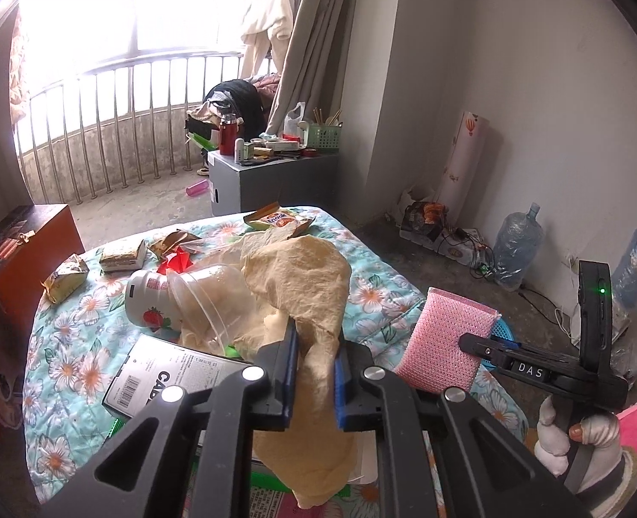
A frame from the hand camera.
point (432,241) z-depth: 132.1cm.
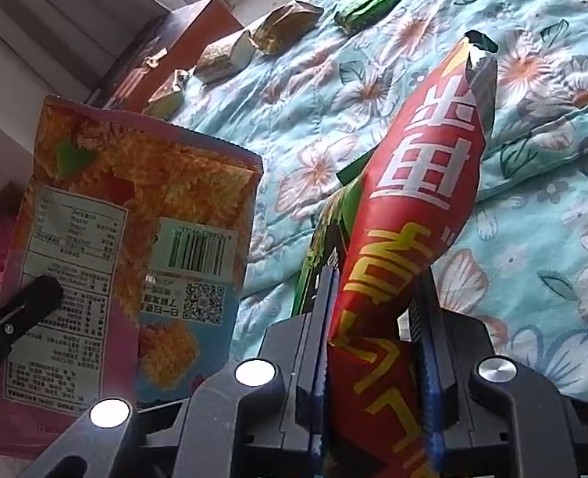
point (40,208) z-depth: 23.4cm.
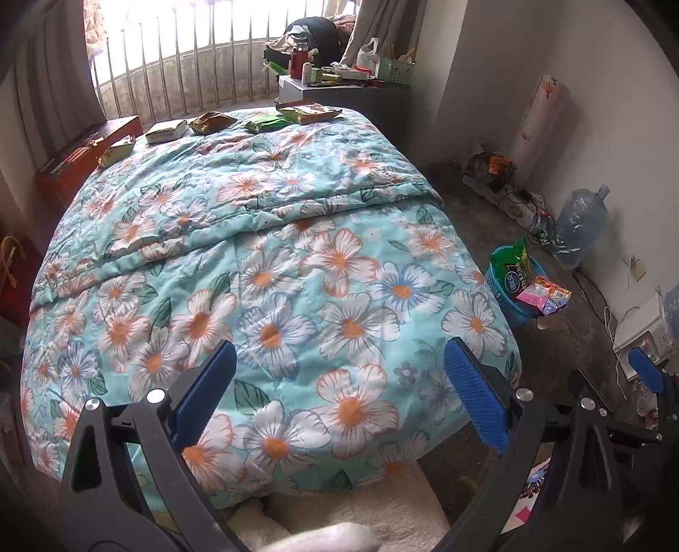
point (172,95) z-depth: 147.2cm.
